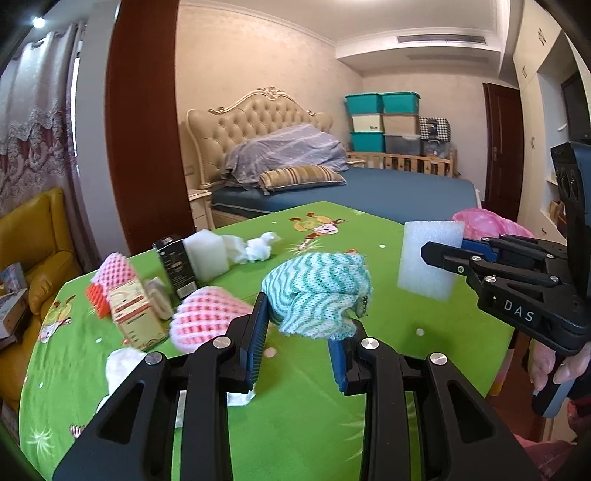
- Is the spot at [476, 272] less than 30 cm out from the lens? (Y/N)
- Y
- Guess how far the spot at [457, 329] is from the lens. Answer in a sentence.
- The z-distance from the camera to the spot at [457, 329] is 20.0 cm.
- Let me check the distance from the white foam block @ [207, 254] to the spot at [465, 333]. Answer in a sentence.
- distance from the white foam block @ [207, 254] to the spot at [465, 333] is roughly 36.4 cm
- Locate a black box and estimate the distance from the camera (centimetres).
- [176, 268], 28.0 cm
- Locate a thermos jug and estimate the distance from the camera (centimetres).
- There isn't a thermos jug in this view.
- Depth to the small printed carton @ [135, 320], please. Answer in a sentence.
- The camera sees the small printed carton @ [135, 320] at a depth of 19.4 cm.
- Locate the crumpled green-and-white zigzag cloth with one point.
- [318, 292]
